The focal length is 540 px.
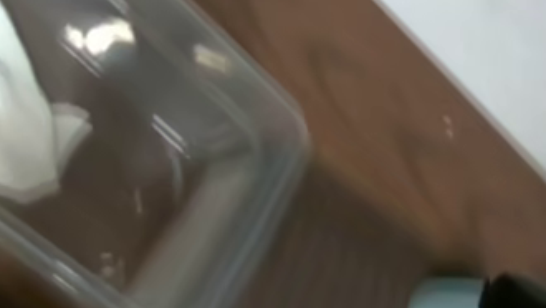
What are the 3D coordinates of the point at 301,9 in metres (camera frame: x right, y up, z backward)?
(0.023, 0.120, -0.439)

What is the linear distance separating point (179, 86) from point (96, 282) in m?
0.117

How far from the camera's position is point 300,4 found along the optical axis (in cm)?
43.9

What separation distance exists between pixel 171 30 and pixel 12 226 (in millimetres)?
130

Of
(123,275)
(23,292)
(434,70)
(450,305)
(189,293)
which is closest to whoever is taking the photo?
(189,293)

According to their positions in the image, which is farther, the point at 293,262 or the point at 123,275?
the point at 293,262

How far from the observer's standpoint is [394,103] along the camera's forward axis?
47.5cm

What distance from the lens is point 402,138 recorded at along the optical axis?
0.471m

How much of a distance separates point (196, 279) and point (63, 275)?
89 mm

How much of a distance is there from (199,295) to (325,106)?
0.756 ft

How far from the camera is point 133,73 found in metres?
0.321

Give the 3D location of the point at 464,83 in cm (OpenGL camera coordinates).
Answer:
(18.4, 6.9, -53.2)

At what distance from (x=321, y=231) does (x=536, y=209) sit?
0.924 feet

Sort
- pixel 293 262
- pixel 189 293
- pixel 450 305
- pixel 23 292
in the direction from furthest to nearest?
1. pixel 450 305
2. pixel 293 262
3. pixel 23 292
4. pixel 189 293

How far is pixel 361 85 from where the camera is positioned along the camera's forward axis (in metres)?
0.457

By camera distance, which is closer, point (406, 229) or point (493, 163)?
point (406, 229)

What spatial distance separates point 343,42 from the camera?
18.05 inches

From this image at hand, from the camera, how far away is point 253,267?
354 mm

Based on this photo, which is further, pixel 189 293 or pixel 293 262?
pixel 293 262

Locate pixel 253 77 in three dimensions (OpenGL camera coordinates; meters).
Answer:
(-0.010, 0.038, -0.261)

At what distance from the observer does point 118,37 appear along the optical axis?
0.981 ft

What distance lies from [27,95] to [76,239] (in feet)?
0.272

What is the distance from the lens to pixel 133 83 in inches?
12.81
